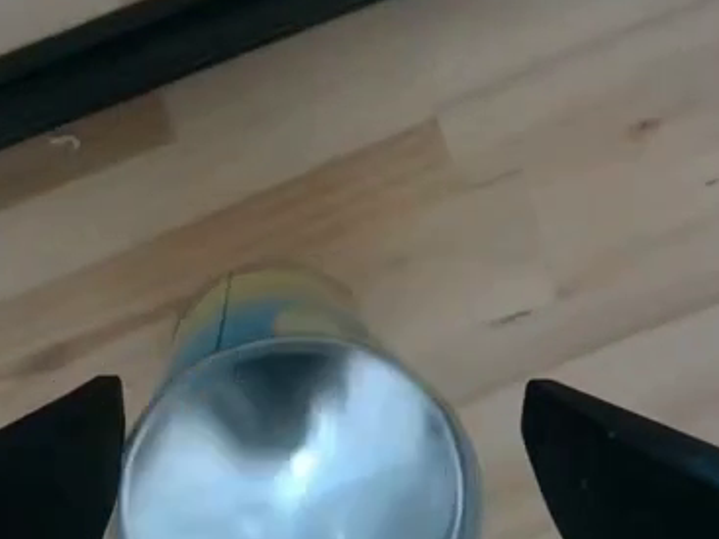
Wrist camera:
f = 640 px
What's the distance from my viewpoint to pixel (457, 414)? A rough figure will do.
22 cm

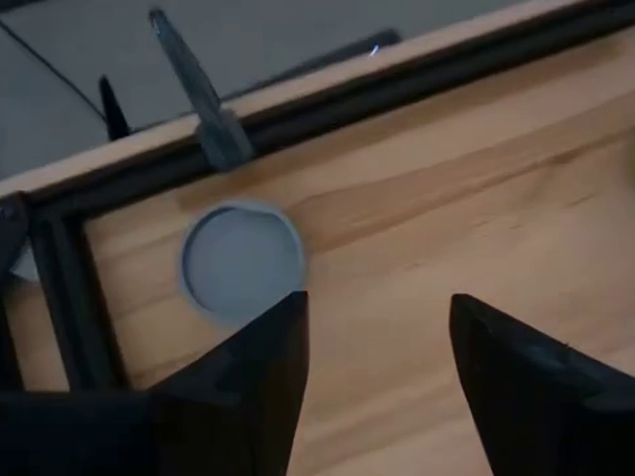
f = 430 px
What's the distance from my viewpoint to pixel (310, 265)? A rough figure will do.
25 cm

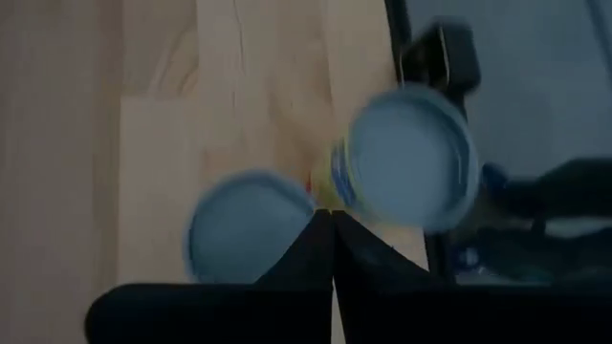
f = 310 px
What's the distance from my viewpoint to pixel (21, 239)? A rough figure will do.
17 cm

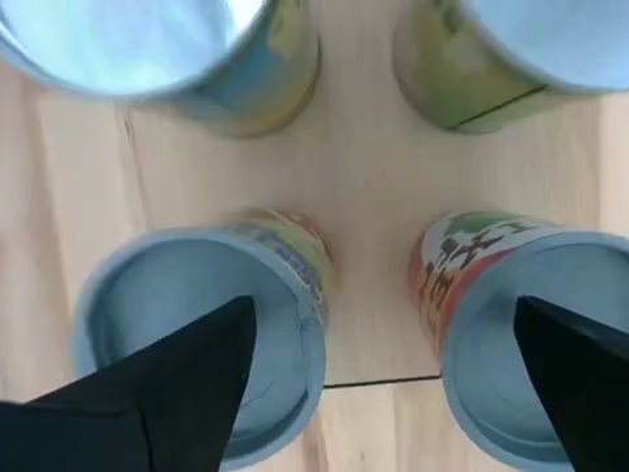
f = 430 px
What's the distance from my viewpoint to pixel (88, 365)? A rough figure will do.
12 cm

